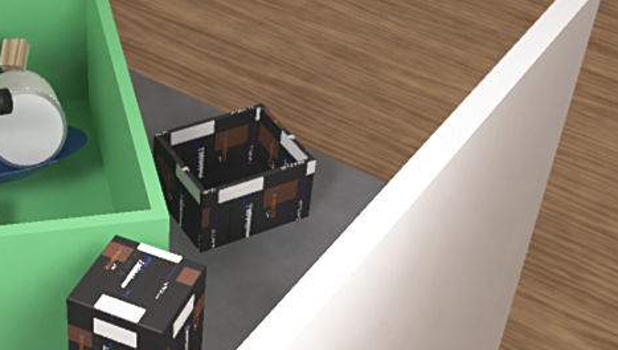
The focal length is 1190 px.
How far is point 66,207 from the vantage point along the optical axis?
112.7cm

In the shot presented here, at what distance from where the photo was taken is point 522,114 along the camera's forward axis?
0.915 metres

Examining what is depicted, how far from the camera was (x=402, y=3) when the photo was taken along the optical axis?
282.9 centimetres

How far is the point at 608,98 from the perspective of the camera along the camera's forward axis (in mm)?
2596

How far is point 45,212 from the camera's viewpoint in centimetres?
111.8

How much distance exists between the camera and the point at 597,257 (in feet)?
7.194
